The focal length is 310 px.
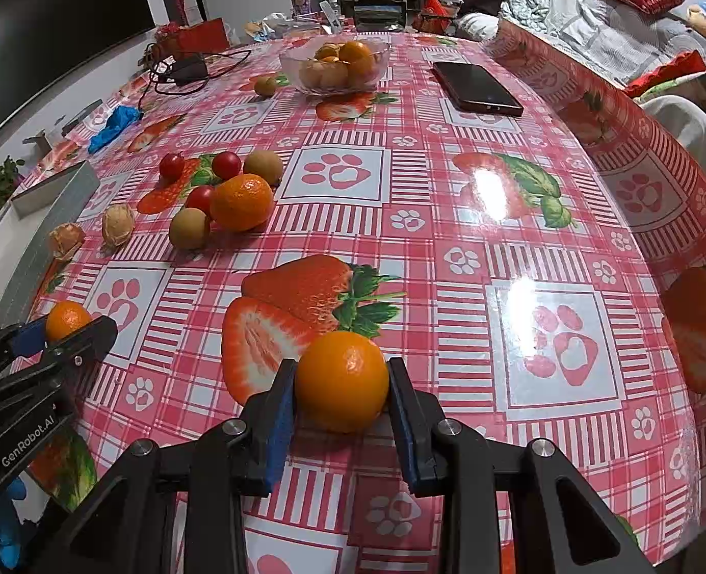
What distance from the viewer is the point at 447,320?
0.139 meters

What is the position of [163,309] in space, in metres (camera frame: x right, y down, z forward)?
(-0.105, 0.012, 0.152)

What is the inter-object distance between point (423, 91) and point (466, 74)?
3.35 inches

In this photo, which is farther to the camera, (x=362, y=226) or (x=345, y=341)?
(x=362, y=226)

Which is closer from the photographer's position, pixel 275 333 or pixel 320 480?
pixel 320 480

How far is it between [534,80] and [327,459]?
0.483 metres

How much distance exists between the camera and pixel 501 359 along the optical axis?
0.413 ft

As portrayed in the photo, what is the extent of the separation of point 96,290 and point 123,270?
1.06 inches

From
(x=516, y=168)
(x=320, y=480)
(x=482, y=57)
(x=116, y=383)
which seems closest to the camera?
(x=320, y=480)

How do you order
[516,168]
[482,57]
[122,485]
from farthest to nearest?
[482,57] → [516,168] → [122,485]

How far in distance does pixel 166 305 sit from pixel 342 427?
12.0 cm

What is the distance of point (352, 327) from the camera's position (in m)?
0.140

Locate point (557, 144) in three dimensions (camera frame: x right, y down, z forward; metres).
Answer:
(0.194, -0.133, 0.227)

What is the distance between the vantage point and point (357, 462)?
0.106 m

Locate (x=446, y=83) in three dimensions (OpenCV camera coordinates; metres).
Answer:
(0.108, -0.230, 0.292)

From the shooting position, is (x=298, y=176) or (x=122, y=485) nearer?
(x=122, y=485)

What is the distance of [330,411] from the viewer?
0.311 feet

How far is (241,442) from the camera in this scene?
7.0 centimetres

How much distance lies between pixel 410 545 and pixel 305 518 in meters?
0.040

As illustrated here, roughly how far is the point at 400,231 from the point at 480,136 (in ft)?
0.464

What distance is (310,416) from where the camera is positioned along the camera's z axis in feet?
0.328

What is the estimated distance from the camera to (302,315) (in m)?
0.144

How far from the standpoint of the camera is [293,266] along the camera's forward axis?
161 mm
